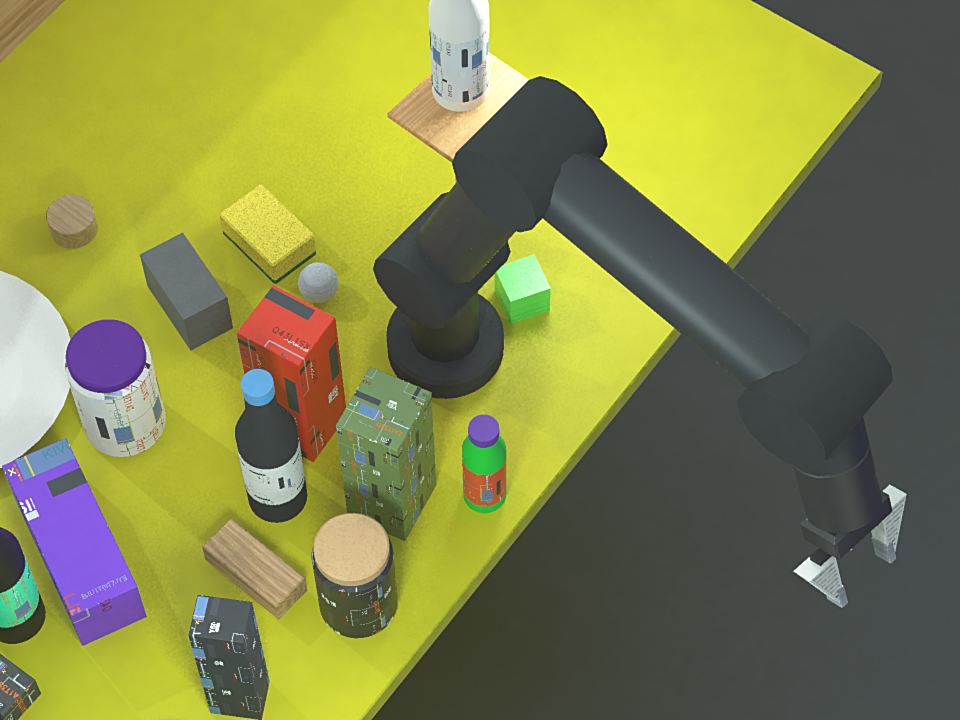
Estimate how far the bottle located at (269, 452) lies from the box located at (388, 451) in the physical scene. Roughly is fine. about 12 centimeters
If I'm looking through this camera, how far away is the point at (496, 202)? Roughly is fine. about 206 centimeters
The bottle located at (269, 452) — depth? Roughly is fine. about 226 centimeters
